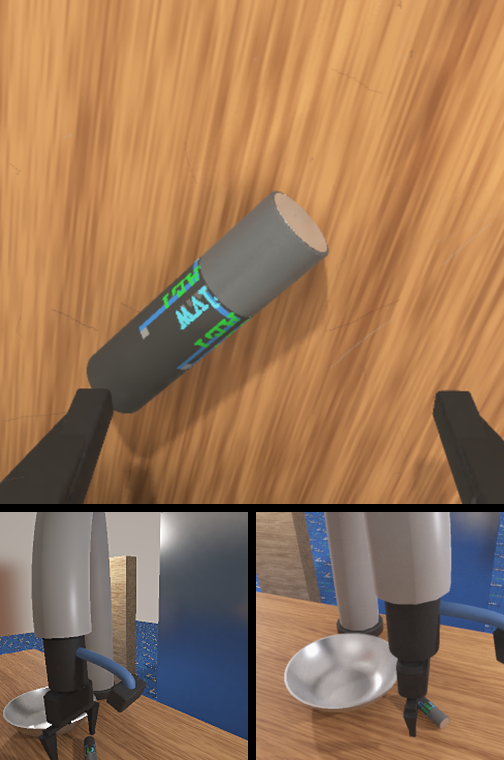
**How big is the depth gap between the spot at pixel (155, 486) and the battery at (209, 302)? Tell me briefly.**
About 5.3 cm further away.

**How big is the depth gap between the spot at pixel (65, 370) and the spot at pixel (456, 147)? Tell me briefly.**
About 3.6 cm further away.

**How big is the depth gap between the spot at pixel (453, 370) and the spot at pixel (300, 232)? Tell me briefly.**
About 3.1 cm further away.

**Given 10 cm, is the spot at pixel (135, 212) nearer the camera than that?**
No

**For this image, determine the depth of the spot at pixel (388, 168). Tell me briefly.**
Looks like 13.0 cm.

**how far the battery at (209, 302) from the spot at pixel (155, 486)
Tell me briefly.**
Roughly 8.3 cm.

